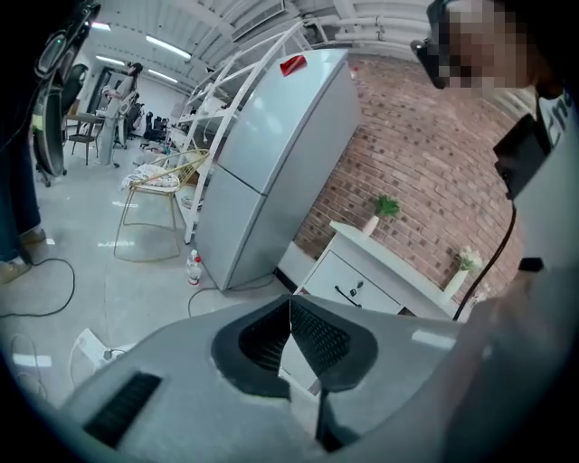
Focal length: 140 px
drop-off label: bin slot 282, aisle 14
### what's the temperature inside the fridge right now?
Can't tell the fridge's inside temperature from a photo.

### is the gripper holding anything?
Nothing, it looks empty

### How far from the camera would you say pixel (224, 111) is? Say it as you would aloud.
six hundred seventy-seven millimetres

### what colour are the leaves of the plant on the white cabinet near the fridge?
Green

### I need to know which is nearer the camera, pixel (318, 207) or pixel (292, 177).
pixel (292, 177)

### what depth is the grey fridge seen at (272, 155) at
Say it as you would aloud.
five hundred twenty-one millimetres

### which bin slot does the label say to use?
The label says bin slot 282.

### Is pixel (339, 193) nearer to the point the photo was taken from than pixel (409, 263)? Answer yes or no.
no

